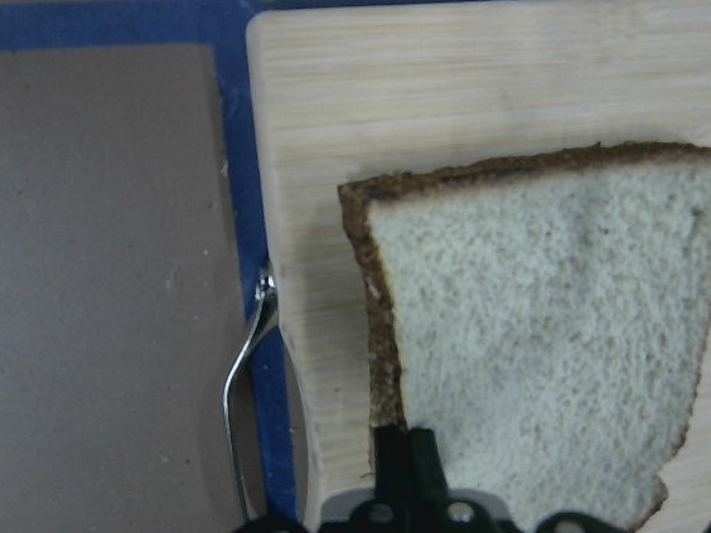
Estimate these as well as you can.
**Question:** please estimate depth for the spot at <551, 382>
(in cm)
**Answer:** 16 centimeters.

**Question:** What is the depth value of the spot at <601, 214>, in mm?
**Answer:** 149 millimeters.

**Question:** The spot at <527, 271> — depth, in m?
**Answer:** 0.15 meters.

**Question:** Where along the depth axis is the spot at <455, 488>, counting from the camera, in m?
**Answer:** 0.16 meters.

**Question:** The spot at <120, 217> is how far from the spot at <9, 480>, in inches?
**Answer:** 3 inches.

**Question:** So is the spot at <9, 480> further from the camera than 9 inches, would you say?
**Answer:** No.

